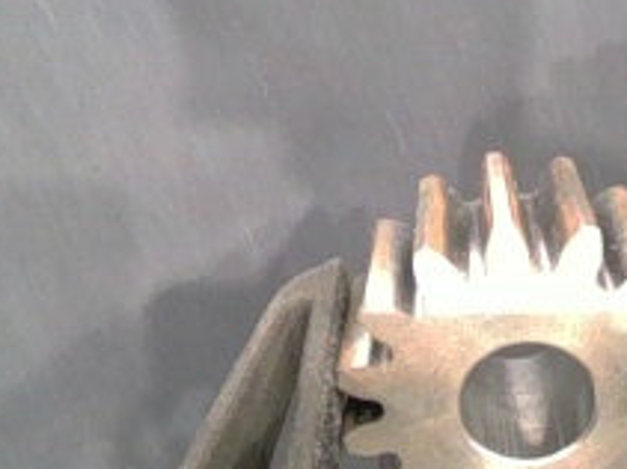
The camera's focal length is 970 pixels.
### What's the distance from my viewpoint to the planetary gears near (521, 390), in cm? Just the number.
10.8

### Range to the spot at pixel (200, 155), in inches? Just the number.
7.2

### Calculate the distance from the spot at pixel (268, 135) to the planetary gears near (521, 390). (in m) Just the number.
0.088

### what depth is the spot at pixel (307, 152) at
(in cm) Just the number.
18.1

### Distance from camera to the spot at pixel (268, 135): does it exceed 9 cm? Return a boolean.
true

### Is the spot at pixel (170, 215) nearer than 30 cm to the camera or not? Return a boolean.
true

